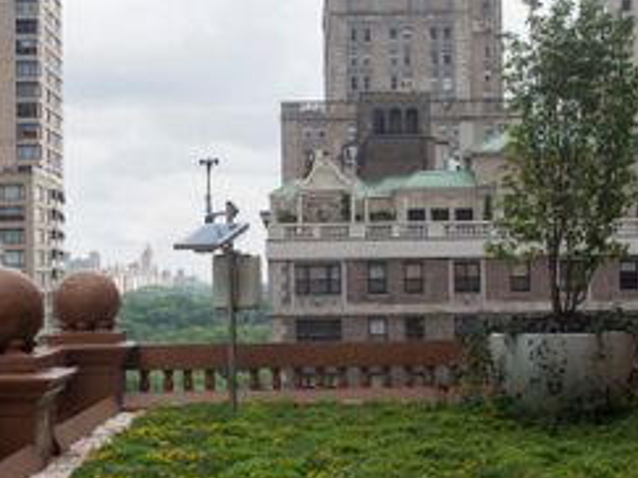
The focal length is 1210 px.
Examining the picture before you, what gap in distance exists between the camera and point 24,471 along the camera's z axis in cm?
1051

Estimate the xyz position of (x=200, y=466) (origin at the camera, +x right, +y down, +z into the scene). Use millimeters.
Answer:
(-1052, 2025, 10699)

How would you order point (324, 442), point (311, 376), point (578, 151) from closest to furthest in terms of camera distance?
point (324, 442), point (578, 151), point (311, 376)

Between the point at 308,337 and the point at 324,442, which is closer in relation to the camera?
the point at 324,442

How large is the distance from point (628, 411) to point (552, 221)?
243 cm

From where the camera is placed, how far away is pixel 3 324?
36.4 feet

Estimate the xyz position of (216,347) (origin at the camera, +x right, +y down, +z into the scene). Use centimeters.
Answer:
(-141, 150, 1656)

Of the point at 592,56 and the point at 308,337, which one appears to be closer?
the point at 592,56

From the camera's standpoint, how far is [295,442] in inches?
470

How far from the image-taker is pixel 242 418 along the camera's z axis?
45.8ft

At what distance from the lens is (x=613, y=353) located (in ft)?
44.0

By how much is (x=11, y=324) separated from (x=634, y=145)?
7510mm

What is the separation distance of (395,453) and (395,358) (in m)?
5.51

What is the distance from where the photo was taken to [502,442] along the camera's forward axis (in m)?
11.6

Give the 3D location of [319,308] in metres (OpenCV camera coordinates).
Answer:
(0.00, 3.09, 53.35)

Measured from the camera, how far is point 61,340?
1533 centimetres

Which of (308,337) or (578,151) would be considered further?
(308,337)

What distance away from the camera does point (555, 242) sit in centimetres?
1442

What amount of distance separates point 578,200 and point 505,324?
1.69 m

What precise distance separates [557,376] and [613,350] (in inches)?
28.6

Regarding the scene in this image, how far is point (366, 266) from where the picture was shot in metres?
53.4

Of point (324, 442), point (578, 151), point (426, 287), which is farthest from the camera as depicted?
point (426, 287)

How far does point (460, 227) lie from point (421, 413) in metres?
39.4
